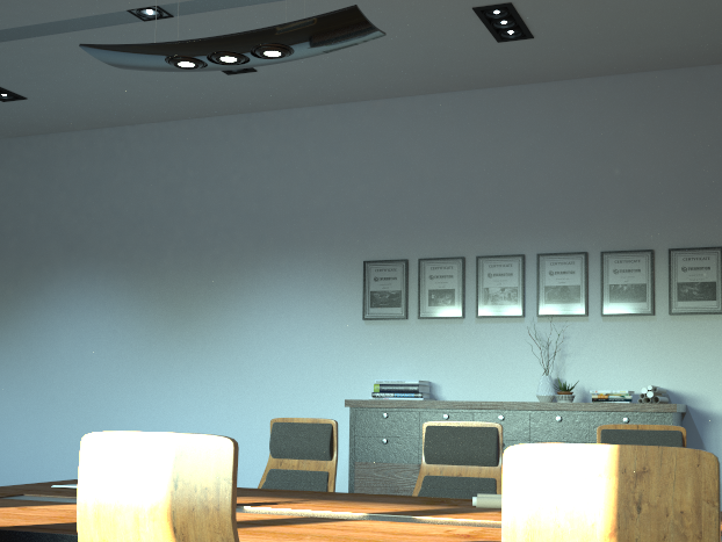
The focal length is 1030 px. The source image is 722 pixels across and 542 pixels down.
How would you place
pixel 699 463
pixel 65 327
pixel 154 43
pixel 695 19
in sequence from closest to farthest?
pixel 699 463 → pixel 154 43 → pixel 695 19 → pixel 65 327

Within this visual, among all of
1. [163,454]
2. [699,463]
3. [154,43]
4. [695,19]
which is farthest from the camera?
[695,19]

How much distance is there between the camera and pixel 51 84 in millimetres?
8319

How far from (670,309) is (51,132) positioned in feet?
19.3

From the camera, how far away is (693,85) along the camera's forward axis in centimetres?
763

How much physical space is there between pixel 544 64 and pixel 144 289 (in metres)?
4.01

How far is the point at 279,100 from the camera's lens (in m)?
8.65

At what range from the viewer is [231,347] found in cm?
880

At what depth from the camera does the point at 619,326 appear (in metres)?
7.60

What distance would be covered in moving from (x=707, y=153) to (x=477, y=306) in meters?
2.03

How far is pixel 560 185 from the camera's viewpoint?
25.9 feet

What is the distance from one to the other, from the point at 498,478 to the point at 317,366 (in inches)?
152

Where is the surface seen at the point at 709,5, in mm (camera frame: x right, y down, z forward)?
(2177, -1655, 6499)

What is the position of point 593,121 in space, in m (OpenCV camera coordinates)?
(1.77, -1.13, 7.87)

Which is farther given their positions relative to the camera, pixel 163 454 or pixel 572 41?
pixel 572 41

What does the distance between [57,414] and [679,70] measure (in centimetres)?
611

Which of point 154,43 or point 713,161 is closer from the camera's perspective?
point 154,43

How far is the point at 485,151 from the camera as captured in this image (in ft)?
26.8

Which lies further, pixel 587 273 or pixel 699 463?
pixel 587 273

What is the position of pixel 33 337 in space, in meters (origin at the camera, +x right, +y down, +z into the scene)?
(-3.07, 0.62, 9.61)

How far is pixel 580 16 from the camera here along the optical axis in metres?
6.73

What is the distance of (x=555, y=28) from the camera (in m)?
6.93

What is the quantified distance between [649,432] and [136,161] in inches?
240
